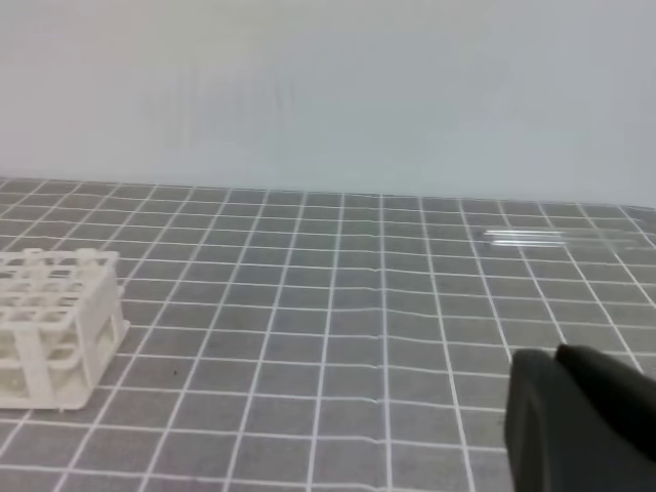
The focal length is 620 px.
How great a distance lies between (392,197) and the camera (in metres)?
0.734

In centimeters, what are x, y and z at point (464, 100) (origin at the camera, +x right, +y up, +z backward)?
(16.0, 17.7, -67.9)

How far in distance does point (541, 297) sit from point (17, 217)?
0.531 metres

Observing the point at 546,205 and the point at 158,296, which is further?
the point at 546,205

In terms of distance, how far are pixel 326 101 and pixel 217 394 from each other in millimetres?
392

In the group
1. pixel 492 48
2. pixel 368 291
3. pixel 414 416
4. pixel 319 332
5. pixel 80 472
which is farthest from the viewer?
pixel 492 48

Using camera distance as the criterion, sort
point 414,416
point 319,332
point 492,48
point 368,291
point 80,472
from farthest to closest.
point 492,48, point 368,291, point 319,332, point 414,416, point 80,472

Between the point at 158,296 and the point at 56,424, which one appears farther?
the point at 158,296

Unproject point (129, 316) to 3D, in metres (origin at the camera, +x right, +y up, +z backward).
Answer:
(-0.150, -0.042, -0.500)

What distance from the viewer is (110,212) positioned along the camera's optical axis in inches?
26.75

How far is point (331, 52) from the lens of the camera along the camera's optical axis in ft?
2.193

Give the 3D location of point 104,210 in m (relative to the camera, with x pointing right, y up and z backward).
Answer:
(-0.233, 0.058, -0.685)

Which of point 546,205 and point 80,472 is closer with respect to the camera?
point 80,472

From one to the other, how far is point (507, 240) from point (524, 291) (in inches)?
3.97

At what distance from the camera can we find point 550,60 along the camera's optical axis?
65.1 cm

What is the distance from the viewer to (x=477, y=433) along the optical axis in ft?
1.293

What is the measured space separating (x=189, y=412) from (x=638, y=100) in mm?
564

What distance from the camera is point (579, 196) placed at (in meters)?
0.725

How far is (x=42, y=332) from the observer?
37.5cm

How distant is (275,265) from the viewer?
580mm

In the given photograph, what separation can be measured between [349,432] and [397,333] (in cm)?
11.6

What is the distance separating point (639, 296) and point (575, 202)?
209 mm

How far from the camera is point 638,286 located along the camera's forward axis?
0.565 metres
